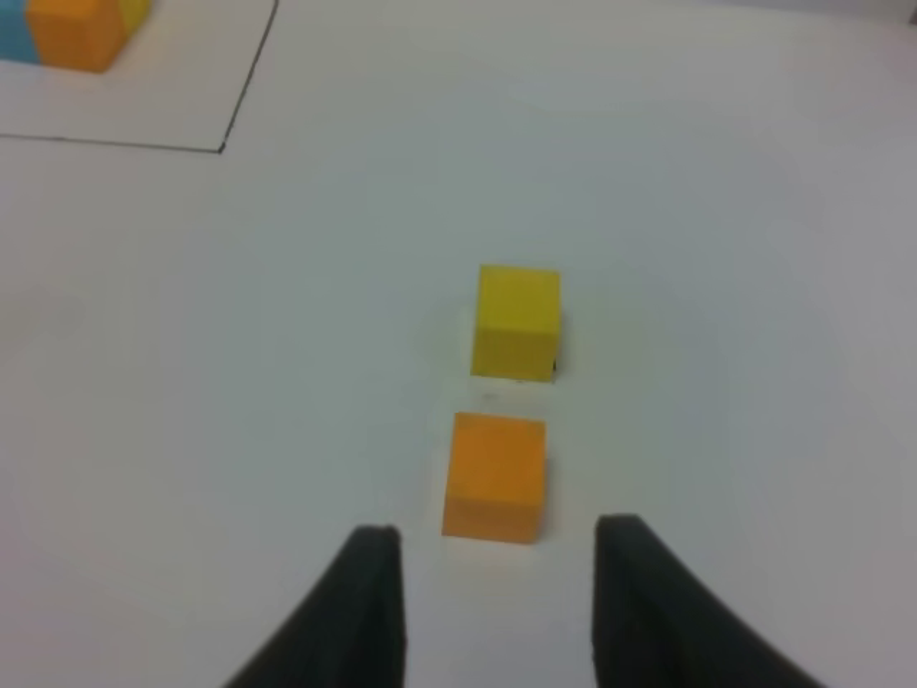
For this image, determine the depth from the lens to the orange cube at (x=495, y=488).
349 millimeters
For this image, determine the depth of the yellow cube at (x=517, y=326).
401 millimeters
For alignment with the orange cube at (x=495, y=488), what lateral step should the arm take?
17 millimeters right
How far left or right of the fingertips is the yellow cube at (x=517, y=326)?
32 millimeters right
